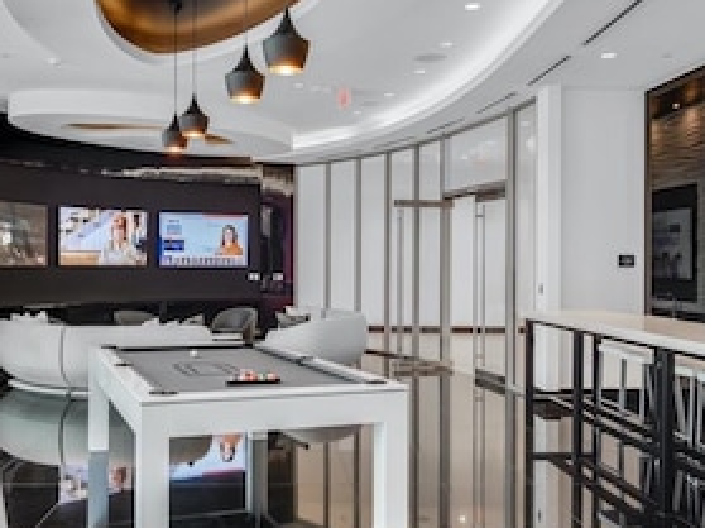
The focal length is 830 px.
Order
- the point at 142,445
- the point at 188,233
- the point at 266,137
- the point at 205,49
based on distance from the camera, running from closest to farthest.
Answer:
1. the point at 142,445
2. the point at 205,49
3. the point at 266,137
4. the point at 188,233

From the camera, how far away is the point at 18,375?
8513 millimetres

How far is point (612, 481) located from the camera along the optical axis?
5504mm

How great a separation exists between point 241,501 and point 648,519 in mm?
2323

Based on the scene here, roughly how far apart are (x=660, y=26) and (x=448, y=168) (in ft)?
16.6

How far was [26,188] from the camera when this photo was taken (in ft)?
38.2

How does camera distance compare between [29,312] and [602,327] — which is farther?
[29,312]

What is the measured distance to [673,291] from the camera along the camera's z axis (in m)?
8.56

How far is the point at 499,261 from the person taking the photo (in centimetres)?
1244

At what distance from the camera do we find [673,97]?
863cm

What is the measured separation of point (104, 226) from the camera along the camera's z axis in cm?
1280

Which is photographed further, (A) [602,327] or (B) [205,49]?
(B) [205,49]

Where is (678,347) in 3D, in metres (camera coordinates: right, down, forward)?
(1.74, 0.45, 4.68)

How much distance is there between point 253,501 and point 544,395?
15.6 ft

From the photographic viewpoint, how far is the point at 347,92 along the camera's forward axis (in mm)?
10197

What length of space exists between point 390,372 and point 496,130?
130 inches

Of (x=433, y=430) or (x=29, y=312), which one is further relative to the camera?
(x=29, y=312)

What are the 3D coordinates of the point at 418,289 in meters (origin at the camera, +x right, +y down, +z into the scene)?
(0.86, 0.34, 11.51)

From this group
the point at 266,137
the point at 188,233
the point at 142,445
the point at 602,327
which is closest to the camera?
the point at 142,445

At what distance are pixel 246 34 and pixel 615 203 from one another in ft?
13.8

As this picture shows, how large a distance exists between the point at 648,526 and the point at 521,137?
5769mm

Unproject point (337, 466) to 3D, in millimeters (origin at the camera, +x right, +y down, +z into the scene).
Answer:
(-121, 1403, 5824)

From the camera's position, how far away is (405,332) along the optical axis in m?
13.5
